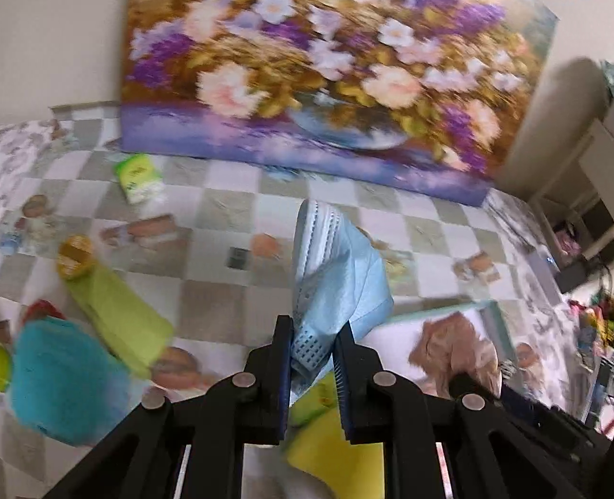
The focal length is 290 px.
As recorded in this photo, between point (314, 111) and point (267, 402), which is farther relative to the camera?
point (314, 111)

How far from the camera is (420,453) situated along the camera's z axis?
4.9 centimetres

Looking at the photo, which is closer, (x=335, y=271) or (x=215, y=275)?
(x=335, y=271)

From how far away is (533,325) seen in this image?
1.133 ft

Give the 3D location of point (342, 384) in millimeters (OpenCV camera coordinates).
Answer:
(11, 42, 84)

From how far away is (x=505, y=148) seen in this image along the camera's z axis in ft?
1.238

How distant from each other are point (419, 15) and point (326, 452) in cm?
45.4

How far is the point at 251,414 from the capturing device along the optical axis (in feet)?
0.223

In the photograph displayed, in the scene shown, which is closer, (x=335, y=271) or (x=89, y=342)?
(x=335, y=271)

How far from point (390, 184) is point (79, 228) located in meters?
0.424

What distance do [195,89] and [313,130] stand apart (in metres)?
0.160

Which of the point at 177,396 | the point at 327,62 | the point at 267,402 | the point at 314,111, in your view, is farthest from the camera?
the point at 314,111

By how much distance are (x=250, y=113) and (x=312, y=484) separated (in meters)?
0.404

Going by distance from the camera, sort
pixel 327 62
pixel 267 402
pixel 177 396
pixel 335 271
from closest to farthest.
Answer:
pixel 267 402
pixel 335 271
pixel 177 396
pixel 327 62

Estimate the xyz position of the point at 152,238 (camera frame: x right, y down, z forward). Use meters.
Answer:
(-0.168, -0.012, 0.288)

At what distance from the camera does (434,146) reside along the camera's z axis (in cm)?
37.6

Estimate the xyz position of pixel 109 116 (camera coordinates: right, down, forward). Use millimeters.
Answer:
(-304, -204, 341)

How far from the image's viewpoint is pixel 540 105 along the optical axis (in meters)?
0.372

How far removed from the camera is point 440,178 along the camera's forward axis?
41.1cm

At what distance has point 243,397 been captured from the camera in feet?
0.231

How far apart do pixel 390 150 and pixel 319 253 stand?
309 mm

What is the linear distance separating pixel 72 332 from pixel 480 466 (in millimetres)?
223

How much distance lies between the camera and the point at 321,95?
32.3 centimetres
